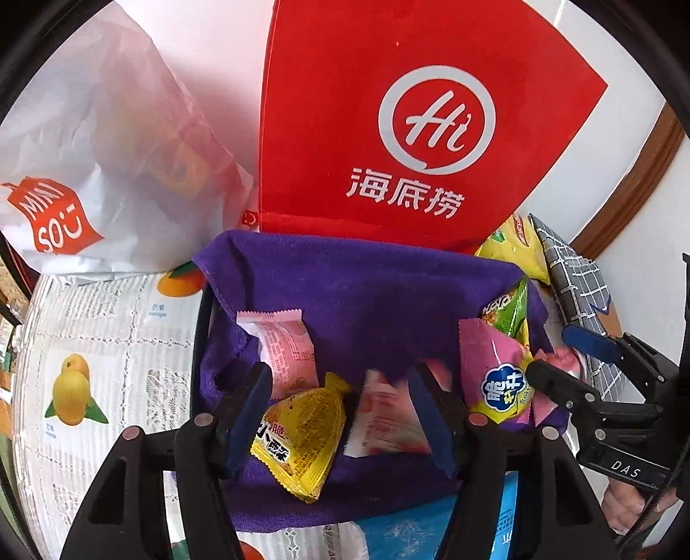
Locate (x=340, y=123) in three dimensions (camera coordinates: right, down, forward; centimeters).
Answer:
(0.0, -10.9, 13.8)

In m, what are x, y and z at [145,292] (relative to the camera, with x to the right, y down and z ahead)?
(-0.172, -0.006, 0.188)

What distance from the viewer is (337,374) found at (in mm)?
195

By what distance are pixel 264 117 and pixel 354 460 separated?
0.766 ft

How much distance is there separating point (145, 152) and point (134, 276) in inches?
5.16

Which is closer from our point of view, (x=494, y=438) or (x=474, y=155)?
(x=494, y=438)

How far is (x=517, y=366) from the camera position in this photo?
0.525 ft

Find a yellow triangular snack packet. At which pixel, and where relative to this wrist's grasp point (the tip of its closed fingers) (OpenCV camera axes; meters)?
(302, 435), offset (-0.021, 0.040, 0.000)

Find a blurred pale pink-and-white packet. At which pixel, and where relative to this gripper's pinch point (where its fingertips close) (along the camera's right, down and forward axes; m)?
(384, 422), offset (0.030, 0.050, 0.036)

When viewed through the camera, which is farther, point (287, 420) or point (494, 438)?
point (287, 420)

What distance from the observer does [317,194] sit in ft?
0.614

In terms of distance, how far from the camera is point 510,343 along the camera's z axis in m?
0.167

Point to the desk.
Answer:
[108,345]

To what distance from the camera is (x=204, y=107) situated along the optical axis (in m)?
0.191

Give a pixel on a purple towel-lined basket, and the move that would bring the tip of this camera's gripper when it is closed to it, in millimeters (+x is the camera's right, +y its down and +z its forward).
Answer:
(366, 302), offset (23, -32, 102)

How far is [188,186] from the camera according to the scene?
154 millimetres

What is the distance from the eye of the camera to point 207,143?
0.530 feet

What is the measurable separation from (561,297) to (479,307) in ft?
0.599

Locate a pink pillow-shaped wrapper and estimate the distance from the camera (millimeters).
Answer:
(280, 345), 169 millimeters

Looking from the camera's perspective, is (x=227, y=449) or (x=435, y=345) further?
(x=435, y=345)

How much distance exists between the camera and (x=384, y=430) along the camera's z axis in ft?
0.539

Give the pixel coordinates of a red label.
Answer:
[63, 218]

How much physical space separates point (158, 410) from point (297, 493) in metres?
0.115
